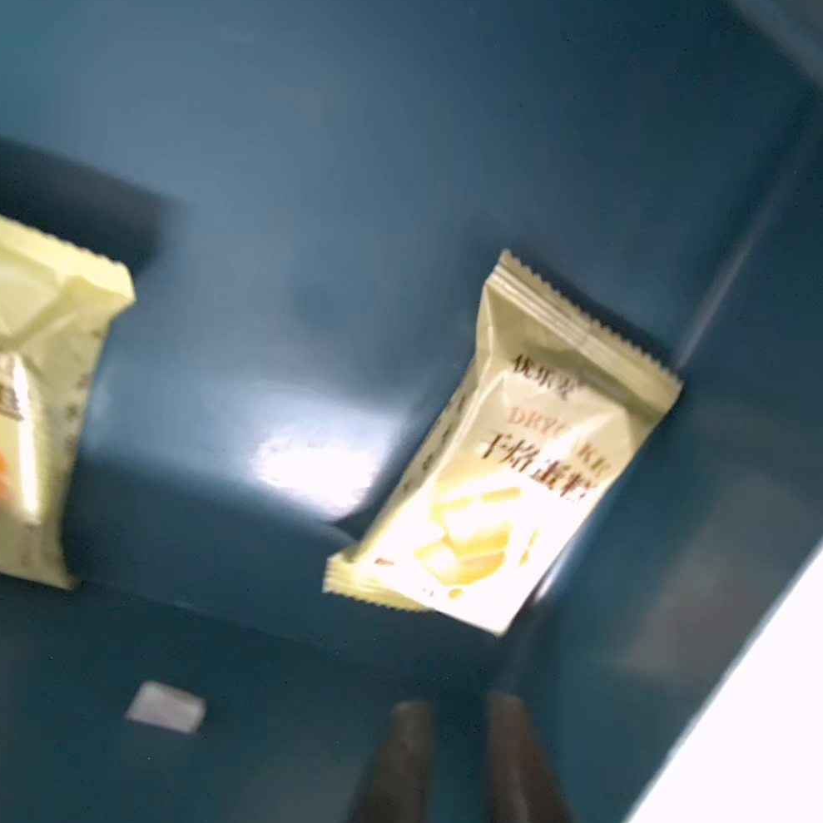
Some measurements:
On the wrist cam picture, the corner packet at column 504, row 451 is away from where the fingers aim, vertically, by 2cm up.
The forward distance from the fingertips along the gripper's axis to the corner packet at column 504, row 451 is 5cm.
